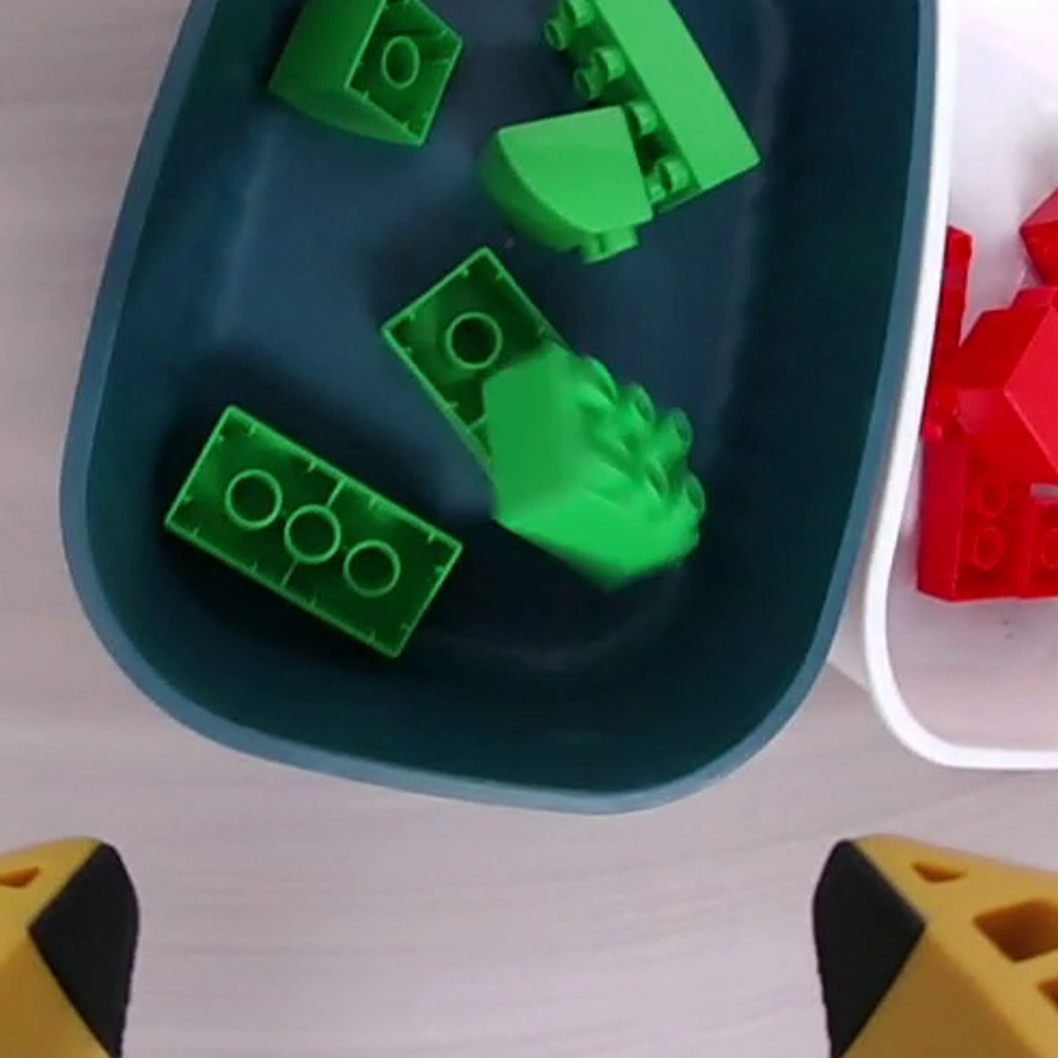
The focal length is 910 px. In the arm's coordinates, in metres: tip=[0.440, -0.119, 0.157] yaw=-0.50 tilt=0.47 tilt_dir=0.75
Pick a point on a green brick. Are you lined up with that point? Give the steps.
Green brick: pixel (475, 322)
Spot straight below the gripper: (365, 668)
Error right in the picture ≈ 0.027 m
Error up in the picture ≈ 0.081 m
Picture right, in the arm's axes = (cos(yaw), sin(yaw)) = (cos(-0.50), sin(-0.50)) = (0.878, -0.479)
Picture up, in the arm's axes = (-sin(yaw), cos(yaw)) = (0.479, 0.878)
Move = error right × picture right + error up × picture up = 0.027 × (0.878, -0.479) + 0.081 × (0.479, 0.878) = (0.063, 0.058) m
New position = tip + move = (0.440, -0.119) + (0.063, 0.058) = (0.503, -0.061) m
Distance to move = √(0.063² + 0.058²) = 0.086 m
Lined up (within 0.02 m)? 0.086 ≥ 0.02, so no
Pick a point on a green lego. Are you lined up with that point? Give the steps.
Green lego: pixel (259, 505)
Spot straight below the gripper: (365, 668)
Error right in the picture ≈ -0.024 m
Error up in the picture ≈ 0.038 m
Picture right, in the arm's axes = (cos(yaw), sin(yaw)) = (cos(-0.50), sin(-0.50)) = (0.878, -0.479)
Picture up, in the arm's axes = (-sin(yaw), cos(yaw)) = (0.479, 0.878)
Move = error right × picture right + error up × picture up = -0.024 × (0.878, -0.479) + 0.038 × (0.479, 0.878) = (-0.003, 0.045) m
New position = tip + move = (0.440, -0.119) + (-0.003, 0.045) = (0.437, -0.074) m
Distance to move = √((-0.003)² + 0.045²) = 0.045 m
Lined up (within 0.02 m)? 0.045 ≥ 0.02, so no
